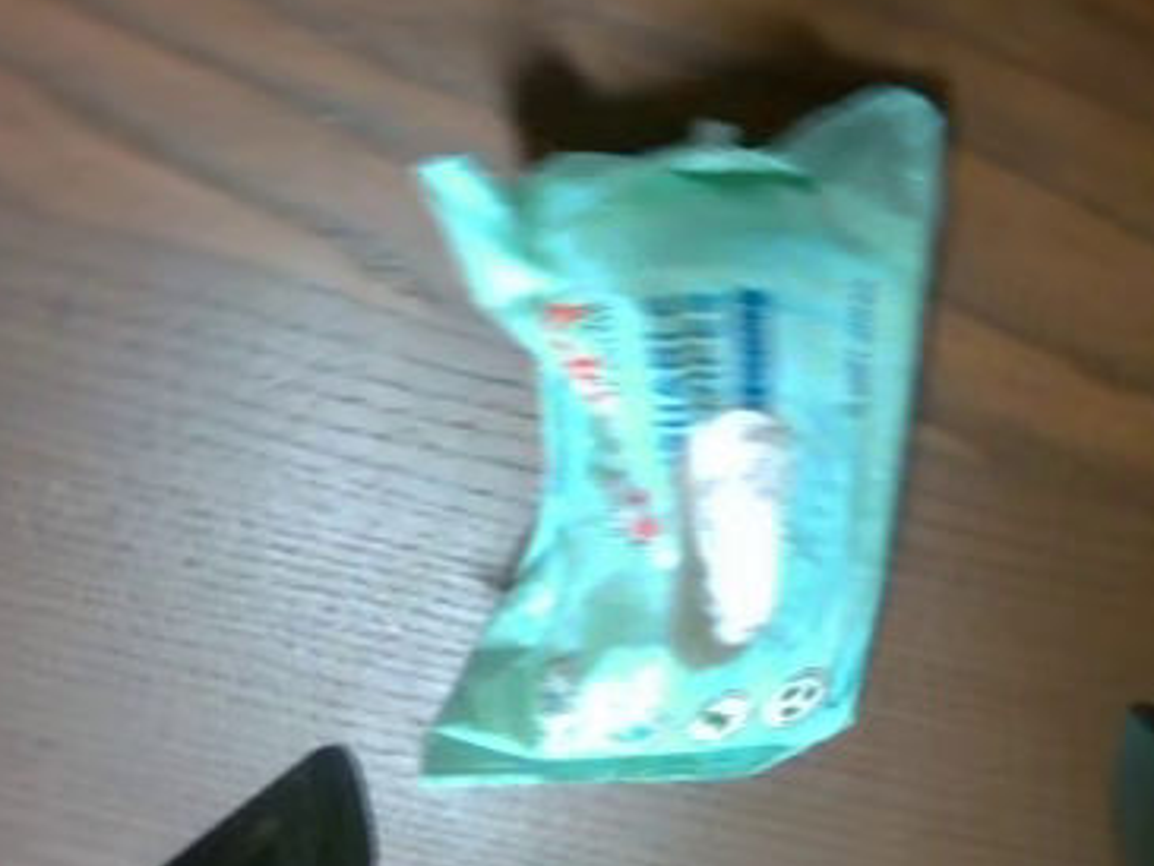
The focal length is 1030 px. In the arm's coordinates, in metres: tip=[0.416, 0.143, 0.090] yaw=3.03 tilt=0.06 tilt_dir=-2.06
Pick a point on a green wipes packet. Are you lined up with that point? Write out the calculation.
Green wipes packet: pixel (697, 270)
Spot straight below the gripper: (703, 518)
Error right in the picture: about 0.000 m
Error up in the picture: about 0.037 m
Picture right, in the arm's axes = (cos(yaw), sin(yaw)) = (cos(3.03), sin(3.03)) = (-0.994, 0.111)
Picture up, in the arm's axes = (-sin(yaw), cos(yaw)) = (-0.111, -0.994)
Move = error right * picture right + error up * picture up = 0.000 * (-0.994, 0.111) + 0.037 * (-0.111, -0.994) = (-0.004, -0.037) m
Target = tip + move = (0.416, 0.143) + (-0.004, -0.037) = (0.412, 0.106) m
Length of the move = sqrt((-0.004)^2 + (-0.037)^2) = 0.037 m
Lined up (within 0.02 m)? 0.037 >= 0.02, so no
